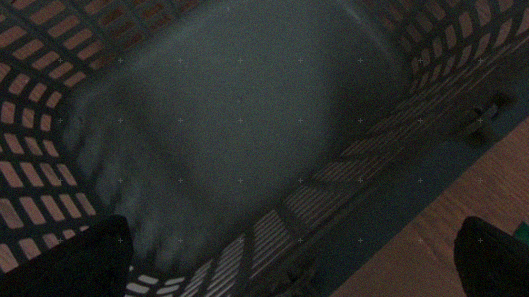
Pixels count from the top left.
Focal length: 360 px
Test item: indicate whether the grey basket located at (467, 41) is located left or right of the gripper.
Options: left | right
right
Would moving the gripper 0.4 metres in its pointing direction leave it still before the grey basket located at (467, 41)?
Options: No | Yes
No
